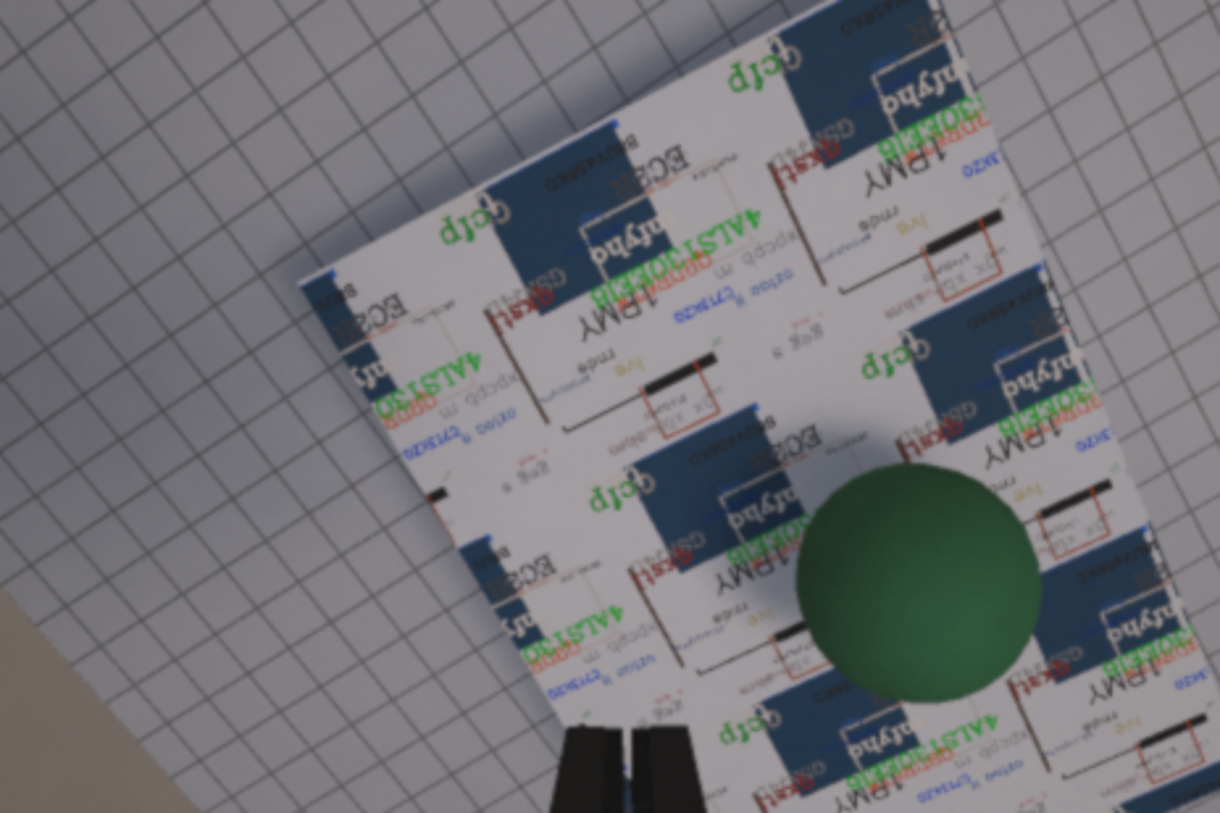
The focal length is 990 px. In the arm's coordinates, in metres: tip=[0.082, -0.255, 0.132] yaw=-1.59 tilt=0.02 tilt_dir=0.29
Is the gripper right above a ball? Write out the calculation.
Ball: at (918, 582)
Where the gripper would land: (627, 475)
Error right in the picture ≈ 0.056 m
Error up in the picture ≈ -0.006 m
Picture right, in the arm's axes = (cos(yaw), sin(yaw)) = (cos(-1.59), sin(-1.59)) = (-0.019, -1.000)
Picture up, in the arm's axes = (-sin(yaw), cos(yaw)) = (1.000, -0.019)
Move = error right · picture right + error up · picture up = 0.056 · (-0.019, -1.000) + (-0.006) · (1.000, -0.019) = (-0.007, -0.056) m
Target = tip + move = (0.082, -0.255) + (-0.007, -0.056) = (0.075, -0.311) m
Distance to move = √((-0.007)² + (-0.056)²) = 0.056 m
Lined up (within 0.02 m)? 0.056 ≥ 0.02, so no
